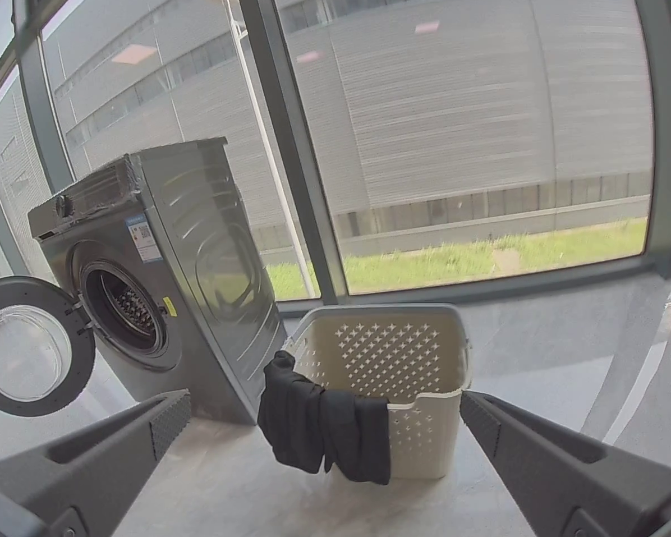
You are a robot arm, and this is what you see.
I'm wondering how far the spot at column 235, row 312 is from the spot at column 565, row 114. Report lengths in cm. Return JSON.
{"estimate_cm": 127.6}
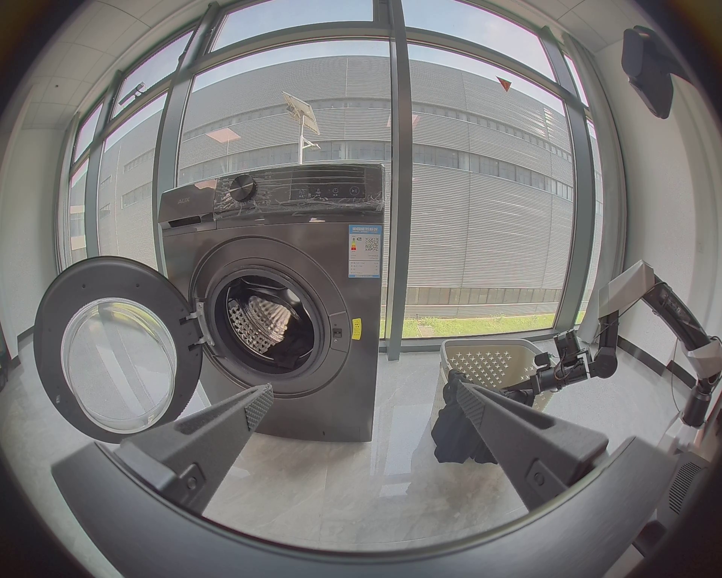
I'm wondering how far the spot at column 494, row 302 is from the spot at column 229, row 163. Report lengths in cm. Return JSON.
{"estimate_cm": 184.3}
